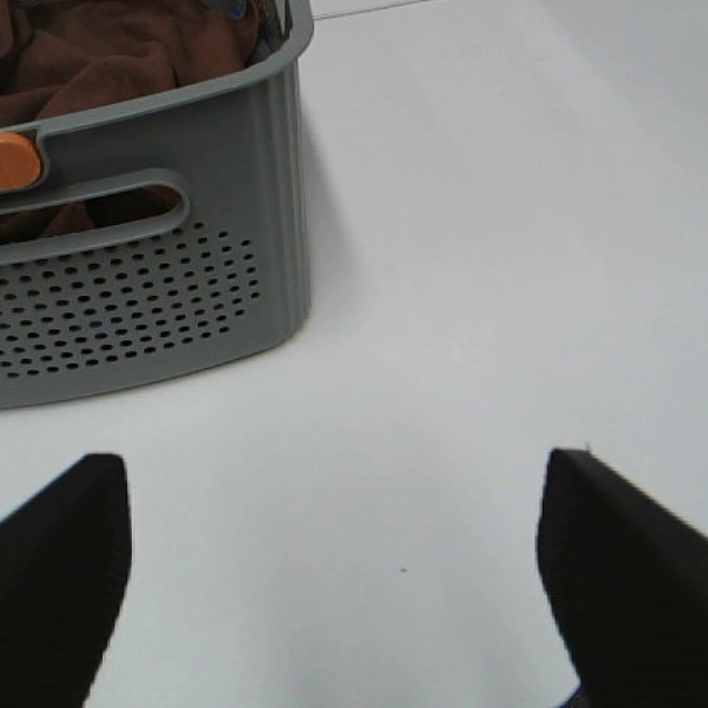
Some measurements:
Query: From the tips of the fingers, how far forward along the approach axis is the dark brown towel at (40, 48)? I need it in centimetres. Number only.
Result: 39.6
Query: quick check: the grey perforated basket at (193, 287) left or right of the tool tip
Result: left
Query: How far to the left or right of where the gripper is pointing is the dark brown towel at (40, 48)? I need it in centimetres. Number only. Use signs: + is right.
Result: -17.4
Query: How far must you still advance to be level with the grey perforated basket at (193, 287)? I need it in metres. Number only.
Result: 0.265
